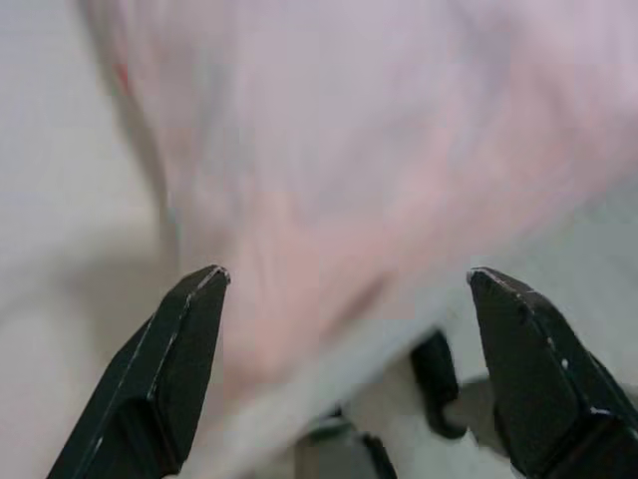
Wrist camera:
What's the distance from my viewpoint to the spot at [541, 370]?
Roughly 7.7 cm.
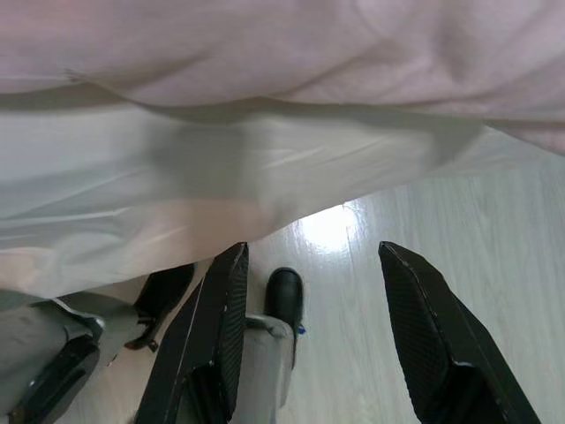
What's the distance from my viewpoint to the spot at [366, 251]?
Roughly 64.7 cm.
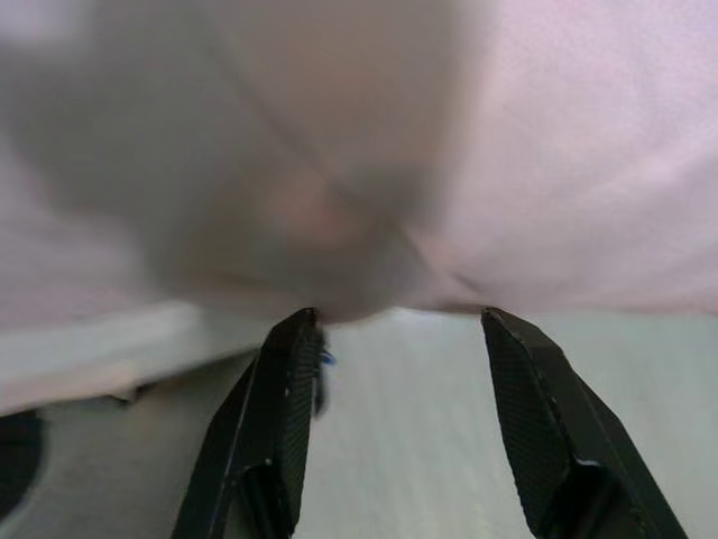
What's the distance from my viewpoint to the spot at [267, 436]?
Roughly 7.0 cm.
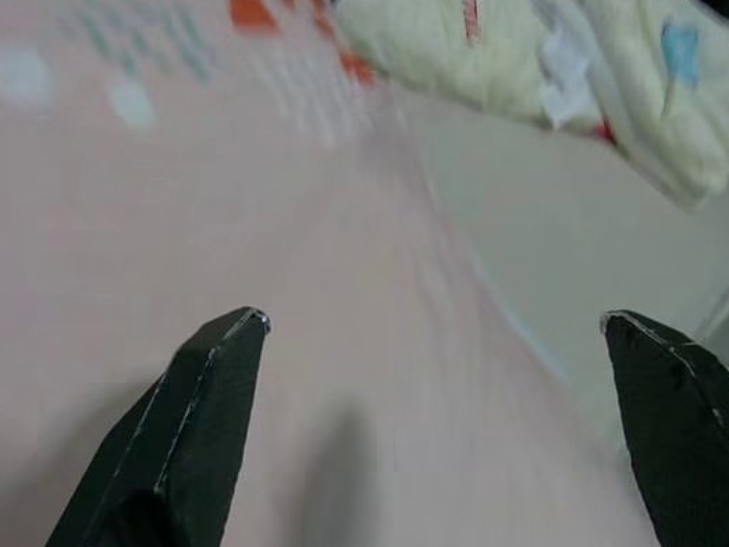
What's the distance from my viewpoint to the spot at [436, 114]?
Roughly 65.6 cm.
